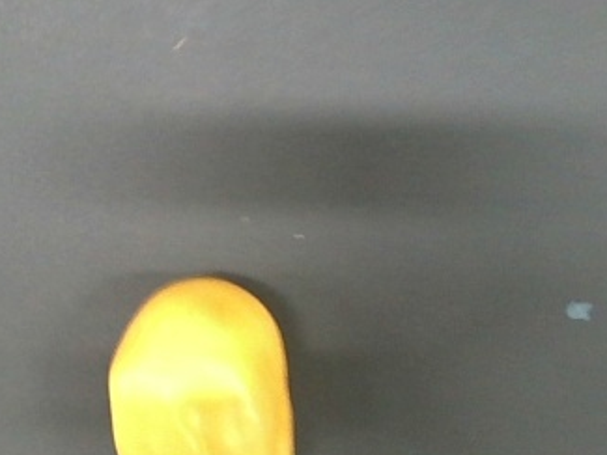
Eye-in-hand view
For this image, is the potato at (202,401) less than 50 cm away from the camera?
yes

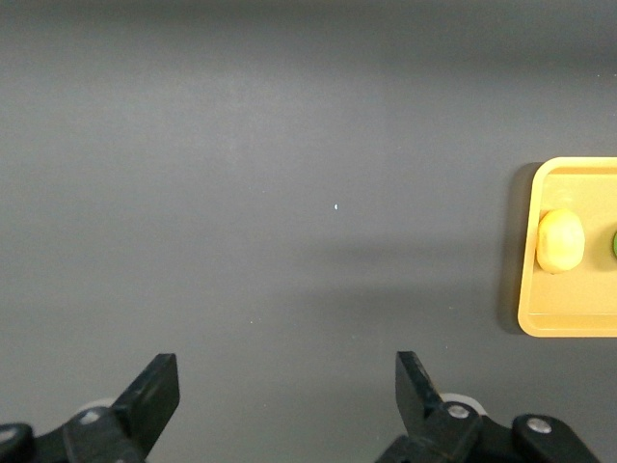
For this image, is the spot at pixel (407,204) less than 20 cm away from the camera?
no

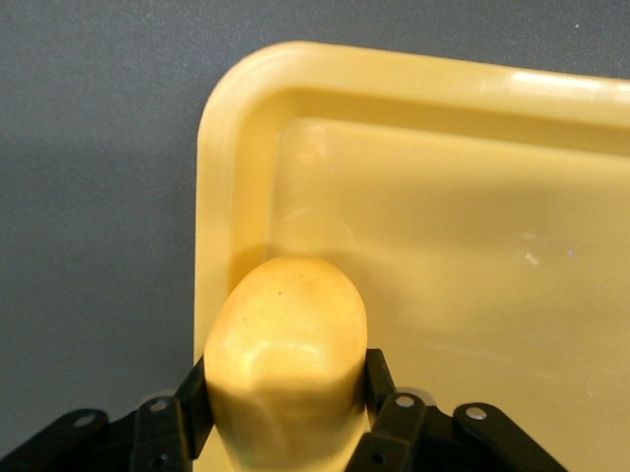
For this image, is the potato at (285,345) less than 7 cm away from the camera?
no

